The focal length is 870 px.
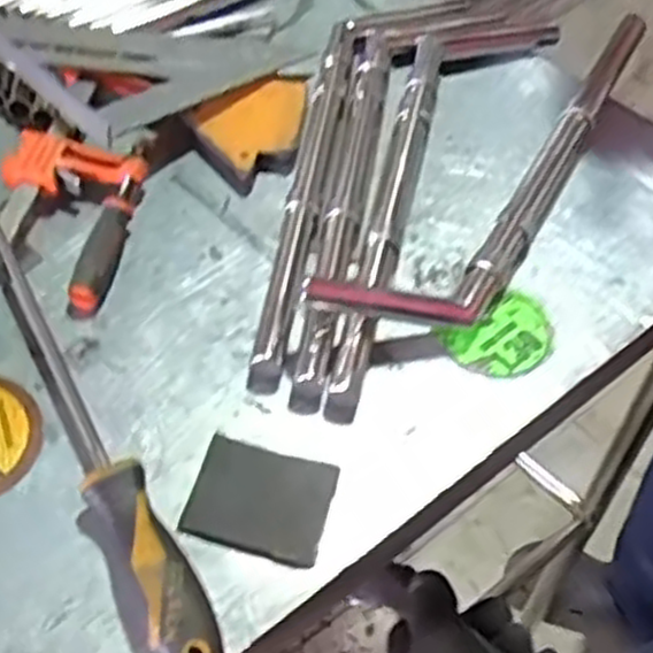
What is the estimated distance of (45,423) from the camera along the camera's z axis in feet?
1.550

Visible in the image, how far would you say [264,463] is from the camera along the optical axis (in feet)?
1.500

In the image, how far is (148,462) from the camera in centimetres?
45.7

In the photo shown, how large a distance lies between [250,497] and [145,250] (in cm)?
18.6

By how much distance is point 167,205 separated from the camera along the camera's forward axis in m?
0.575

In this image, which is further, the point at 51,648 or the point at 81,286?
the point at 81,286

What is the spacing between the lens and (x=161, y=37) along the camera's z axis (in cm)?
67.5

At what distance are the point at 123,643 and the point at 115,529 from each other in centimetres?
5.4

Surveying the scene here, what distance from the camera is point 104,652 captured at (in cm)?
39.1

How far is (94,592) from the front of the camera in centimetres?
40.9

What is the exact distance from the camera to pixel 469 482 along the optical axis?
467 millimetres

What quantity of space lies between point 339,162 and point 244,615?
0.311 metres

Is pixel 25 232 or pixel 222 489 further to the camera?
pixel 25 232

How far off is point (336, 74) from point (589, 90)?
0.168 m

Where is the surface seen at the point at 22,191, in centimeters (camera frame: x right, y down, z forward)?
(-19.9, -8.8, 56.0)

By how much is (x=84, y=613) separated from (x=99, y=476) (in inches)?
2.62

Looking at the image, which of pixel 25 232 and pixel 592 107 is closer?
pixel 25 232

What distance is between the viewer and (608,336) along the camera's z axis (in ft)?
1.699

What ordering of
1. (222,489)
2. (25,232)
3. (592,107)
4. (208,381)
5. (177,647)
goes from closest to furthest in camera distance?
1. (177,647)
2. (222,489)
3. (208,381)
4. (25,232)
5. (592,107)

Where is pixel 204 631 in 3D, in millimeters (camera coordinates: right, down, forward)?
(-55, 137, 379)

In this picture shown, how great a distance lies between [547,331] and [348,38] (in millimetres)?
273

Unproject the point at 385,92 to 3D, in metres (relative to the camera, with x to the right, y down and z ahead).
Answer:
(0.039, -0.161, 0.633)

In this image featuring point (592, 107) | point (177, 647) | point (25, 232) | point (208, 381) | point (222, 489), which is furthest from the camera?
point (592, 107)
